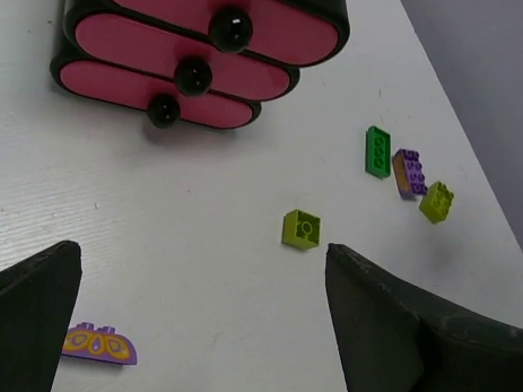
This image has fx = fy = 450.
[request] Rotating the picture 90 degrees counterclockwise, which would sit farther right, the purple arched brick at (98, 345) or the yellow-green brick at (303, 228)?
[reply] The purple arched brick
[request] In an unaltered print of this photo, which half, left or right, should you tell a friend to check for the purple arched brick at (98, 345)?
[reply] Left
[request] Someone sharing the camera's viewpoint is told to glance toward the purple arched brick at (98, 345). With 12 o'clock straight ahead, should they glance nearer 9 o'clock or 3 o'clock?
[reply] 9 o'clock
